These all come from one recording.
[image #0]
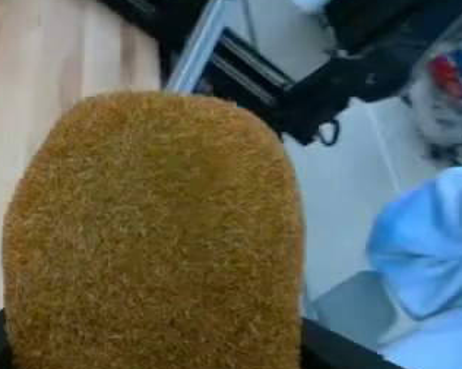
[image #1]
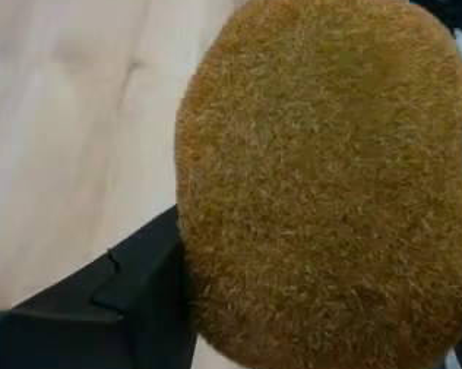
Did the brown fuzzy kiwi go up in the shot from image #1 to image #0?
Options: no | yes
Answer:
no
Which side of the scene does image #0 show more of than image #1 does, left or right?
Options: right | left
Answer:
right
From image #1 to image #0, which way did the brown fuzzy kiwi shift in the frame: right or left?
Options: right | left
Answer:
left
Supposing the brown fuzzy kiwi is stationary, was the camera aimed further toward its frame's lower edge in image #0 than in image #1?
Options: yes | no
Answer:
no
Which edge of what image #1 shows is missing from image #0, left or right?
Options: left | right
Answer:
left
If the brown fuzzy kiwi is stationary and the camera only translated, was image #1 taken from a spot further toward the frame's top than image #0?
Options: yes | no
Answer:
no
